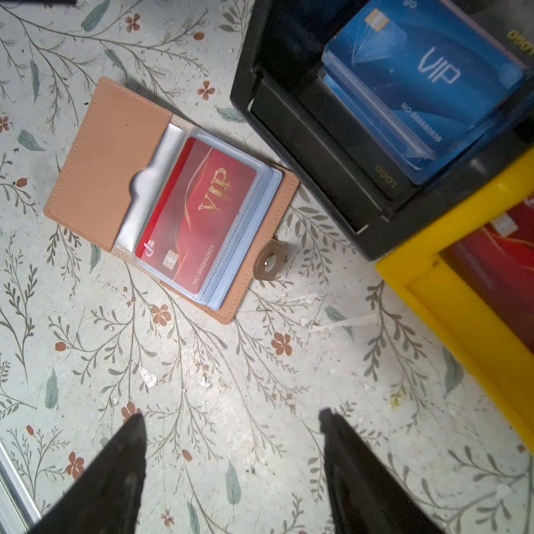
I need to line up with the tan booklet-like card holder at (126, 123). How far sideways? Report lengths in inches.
Left: 3.3 inches

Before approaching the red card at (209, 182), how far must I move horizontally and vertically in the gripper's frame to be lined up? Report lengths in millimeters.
Left: 22 millimeters / up: 42 millimeters

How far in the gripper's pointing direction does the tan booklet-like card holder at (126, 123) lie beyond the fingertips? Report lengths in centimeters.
~17.3 centimeters

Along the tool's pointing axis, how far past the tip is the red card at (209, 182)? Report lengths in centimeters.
~14.0 centimeters

